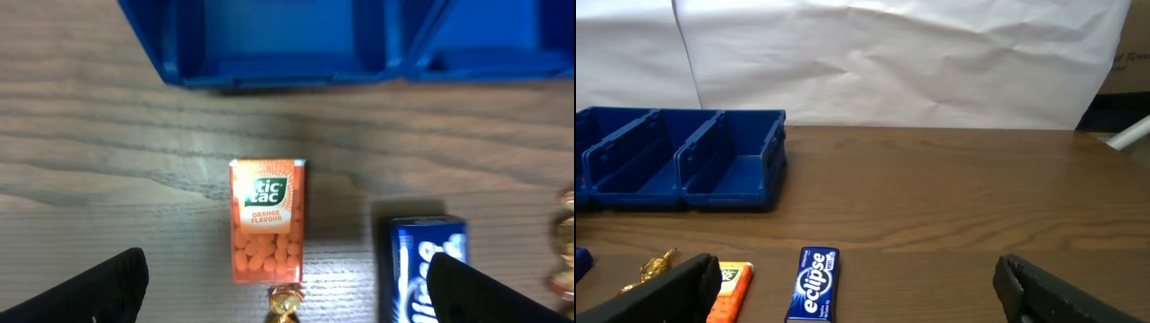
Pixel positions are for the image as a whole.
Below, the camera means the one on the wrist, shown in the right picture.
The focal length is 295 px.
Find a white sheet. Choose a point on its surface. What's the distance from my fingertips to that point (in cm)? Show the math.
Where the fingertips would meet: at (861, 255), depth ≈ 9.9 cm
White sheet: at (890, 62), depth ≈ 55.8 cm
Forward = object depth − fingertip depth = 55.8 − 9.9 = 45.9 cm
Right of the fingertips ≈ 5.5 cm
Down from the fingertips ≈ -22.4 cm
Total distance = √(forward² + right² + down²) = √(45.9² + 5.5² + (-22.4)²) = 51.4 cm
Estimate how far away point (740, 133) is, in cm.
47.4
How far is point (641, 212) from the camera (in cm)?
36.8
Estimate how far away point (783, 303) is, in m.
0.268
